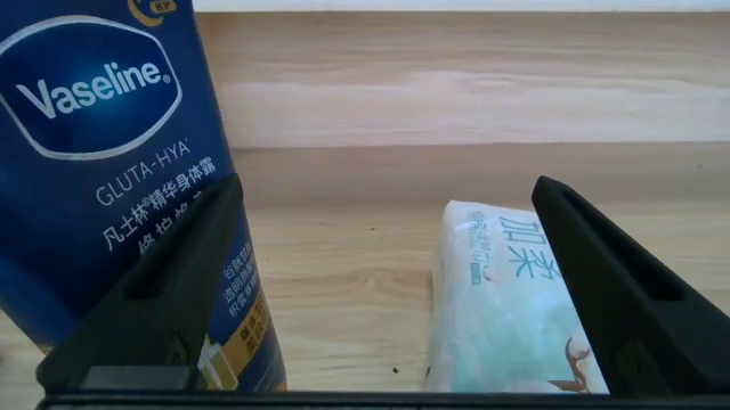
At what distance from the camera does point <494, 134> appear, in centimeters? 41.7 centimeters.
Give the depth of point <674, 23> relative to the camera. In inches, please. 14.0 inches.
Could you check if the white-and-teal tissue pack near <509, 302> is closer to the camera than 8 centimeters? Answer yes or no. No.
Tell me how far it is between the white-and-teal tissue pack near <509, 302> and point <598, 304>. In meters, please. 0.068 meters.
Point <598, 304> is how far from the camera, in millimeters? 89 millimeters.
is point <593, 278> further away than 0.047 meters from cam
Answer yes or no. Yes.
